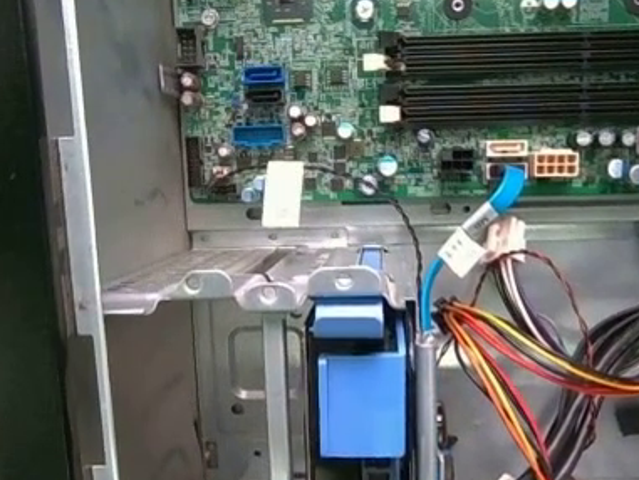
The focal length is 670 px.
Operator: The disk located at (364, 396) is how far from the camera? Measure in cm. Tell me briefly.
Robot: The disk located at (364, 396) sits about 16.0 centimetres away.
Operator: Which is nearer to the camera, would you say: point (66, 158) or the green motherboard located at (483, 36)? Tell me briefly.
Robot: Should be point (66, 158).
Operator: What distance separates point (119, 198) from the camera? Measure in cm. Tell me briefly.
Robot: The camera is 23.7 centimetres from point (119, 198).
